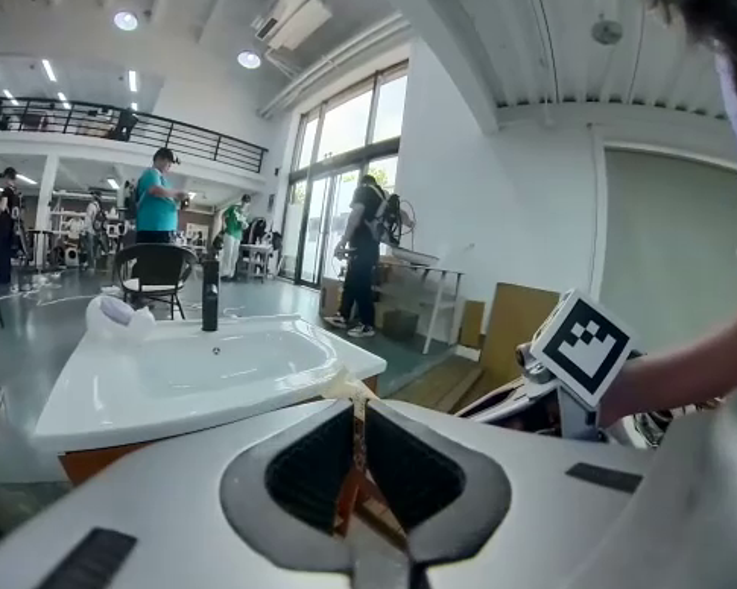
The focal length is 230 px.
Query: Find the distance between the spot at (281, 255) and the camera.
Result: about 504cm
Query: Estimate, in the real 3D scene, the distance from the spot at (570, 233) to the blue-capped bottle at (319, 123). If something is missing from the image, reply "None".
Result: None
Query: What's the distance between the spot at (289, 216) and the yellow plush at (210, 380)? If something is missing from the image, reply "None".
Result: None
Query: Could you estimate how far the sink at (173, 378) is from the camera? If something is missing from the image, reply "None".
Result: about 37cm
